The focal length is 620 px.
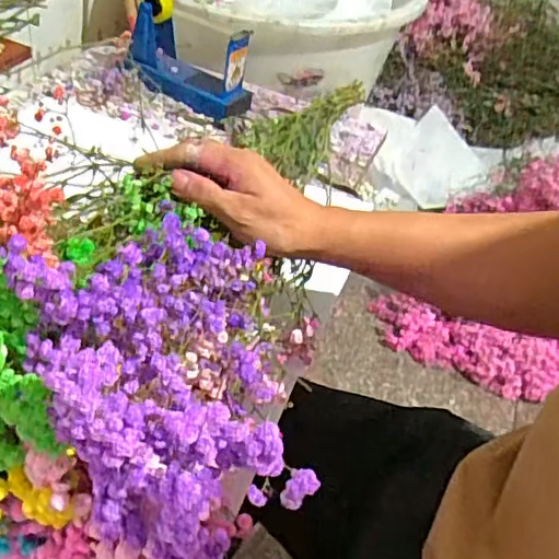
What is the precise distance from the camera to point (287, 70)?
1.331 m

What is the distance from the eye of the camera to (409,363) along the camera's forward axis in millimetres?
1432

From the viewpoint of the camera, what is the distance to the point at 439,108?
2.044 metres

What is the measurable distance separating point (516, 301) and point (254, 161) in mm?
216

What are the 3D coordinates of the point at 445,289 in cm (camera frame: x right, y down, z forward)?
(11.9, 0.4, 48.2)

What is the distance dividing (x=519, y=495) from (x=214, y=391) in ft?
0.592

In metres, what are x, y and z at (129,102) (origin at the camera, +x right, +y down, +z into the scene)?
(-0.212, -0.250, 0.818)

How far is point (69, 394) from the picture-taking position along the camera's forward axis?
25.8 centimetres

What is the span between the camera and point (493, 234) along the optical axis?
469mm

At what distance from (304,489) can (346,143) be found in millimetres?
617

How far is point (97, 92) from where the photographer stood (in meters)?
0.833

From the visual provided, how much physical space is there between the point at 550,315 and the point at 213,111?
0.522 meters

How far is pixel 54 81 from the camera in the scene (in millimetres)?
849

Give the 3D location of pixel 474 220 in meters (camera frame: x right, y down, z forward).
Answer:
(0.141, -0.048, 0.484)

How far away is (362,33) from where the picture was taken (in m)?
1.312

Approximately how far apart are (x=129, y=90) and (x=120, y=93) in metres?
0.019

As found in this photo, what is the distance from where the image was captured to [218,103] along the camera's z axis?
0.830m
